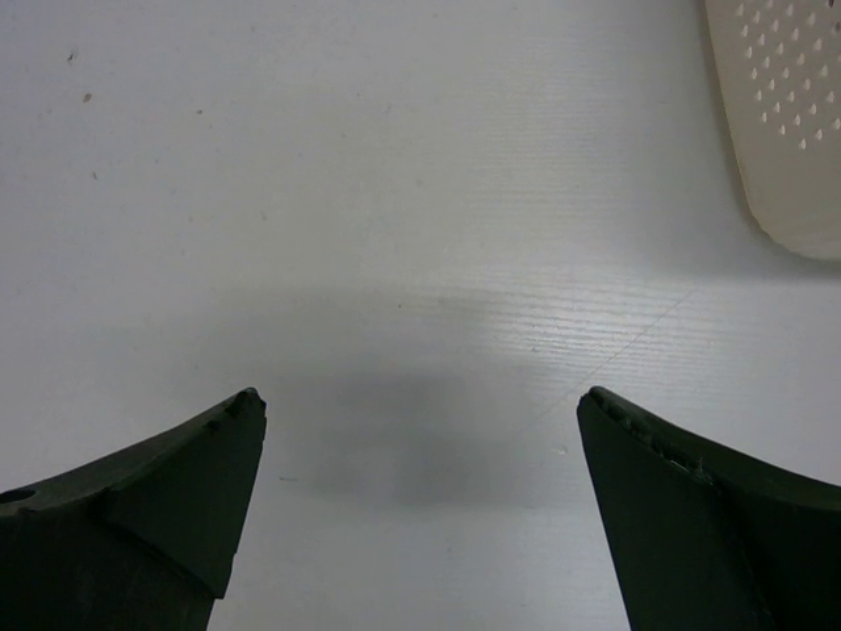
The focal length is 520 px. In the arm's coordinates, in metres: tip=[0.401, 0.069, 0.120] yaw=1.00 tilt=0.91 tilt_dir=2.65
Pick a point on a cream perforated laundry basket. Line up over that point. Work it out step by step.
Cream perforated laundry basket: pixel (778, 49)
Where the gripper would land: (447, 378)
Offset right in the image ≈ 0.142 m
Offset up in the image ≈ 0.136 m
Image right, in the arm's axes = (cos(yaw), sin(yaw)) = (cos(1.00), sin(1.00)) = (0.540, 0.841)
Image up, in the arm's axes = (-sin(yaw), cos(yaw)) = (-0.841, 0.540)
Move = offset right × image right + offset up × image up = 0.142 × (0.540, 0.841) + 0.136 × (-0.841, 0.540) = (-0.038, 0.193) m
Goal = tip + move = (0.401, 0.069) + (-0.038, 0.193) = (0.363, 0.262) m
Length of the move = √((-0.038)² + 0.193²) = 0.197 m
Lined up already (within 0.02 m)? 0.197 ≥ 0.02, so no
